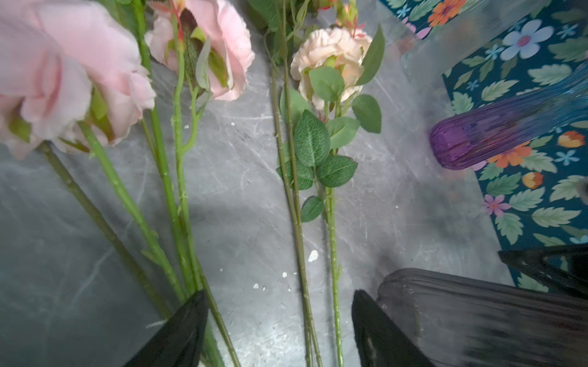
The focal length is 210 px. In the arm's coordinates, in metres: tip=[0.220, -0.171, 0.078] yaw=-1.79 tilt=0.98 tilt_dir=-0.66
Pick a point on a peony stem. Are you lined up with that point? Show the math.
Peony stem: at (74, 189)
Where the gripper would land if it went straight down: (229, 294)
Offset right in the picture ≈ -0.098 m
Offset up in the picture ≈ 0.056 m
Picture right, in the arm's axes = (cos(yaw), sin(yaw)) = (cos(-1.79), sin(-1.79)) = (-0.217, -0.976)
Picture up, in the arm's axes = (-sin(yaw), cos(yaw)) = (0.976, -0.217)
Move = offset right · picture right + offset up · picture up = -0.098 · (-0.217, -0.976) + 0.056 · (0.976, -0.217) = (0.076, 0.083) m
Target = tip + move = (0.220, -0.171) + (0.076, 0.083) = (0.296, -0.088) m
Length of the move = √(0.076² + 0.083²) = 0.113 m
Lined up (within 0.02 m)? 0.113 ≥ 0.02, so no
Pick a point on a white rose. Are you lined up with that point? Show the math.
White rose: at (335, 42)
Where the gripper would land if it went straight down: (229, 294)
Offset right in the picture ≈ 0.061 m
Offset up in the picture ≈ 0.205 m
Picture right, in the arm's axes = (cos(yaw), sin(yaw)) = (cos(-1.79), sin(-1.79)) = (-0.217, -0.976)
Picture up, in the arm's axes = (-sin(yaw), cos(yaw)) = (0.976, -0.217)
Move = offset right · picture right + offset up · picture up = 0.061 · (-0.217, -0.976) + 0.205 · (0.976, -0.217) = (0.187, -0.104) m
Target = tip + move = (0.220, -0.171) + (0.187, -0.104) = (0.407, -0.275) m
Length of the move = √(0.187² + (-0.104)²) = 0.214 m
Lined up (within 0.02 m)? 0.214 ≥ 0.02, so no
